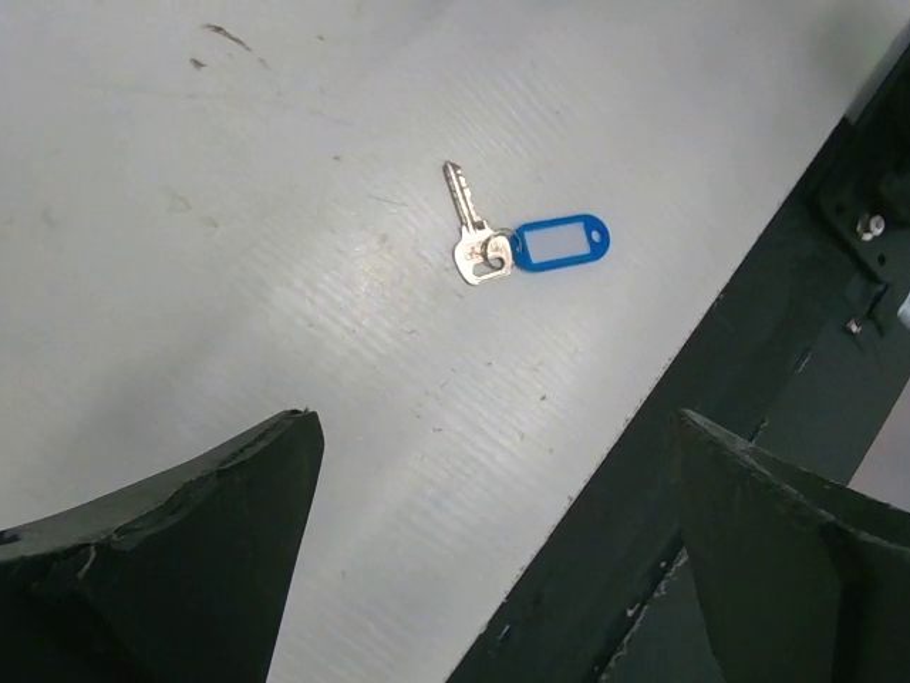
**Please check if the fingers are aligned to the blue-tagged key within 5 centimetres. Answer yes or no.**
no

